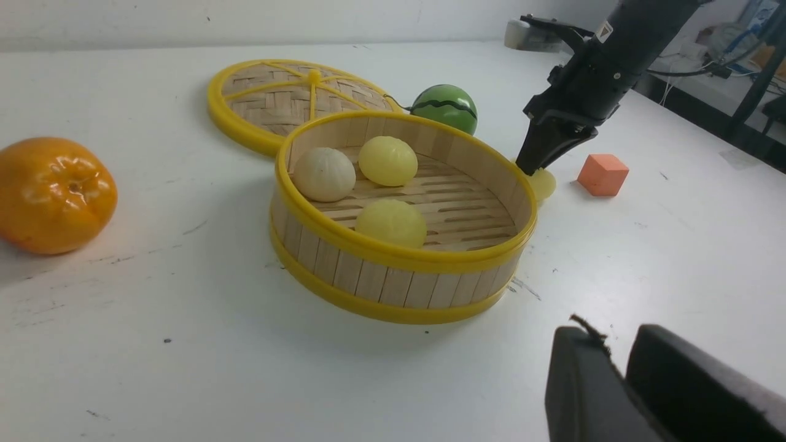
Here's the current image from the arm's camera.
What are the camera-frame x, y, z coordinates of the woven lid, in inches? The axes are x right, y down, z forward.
(-5.2, -5.5, 22.8)

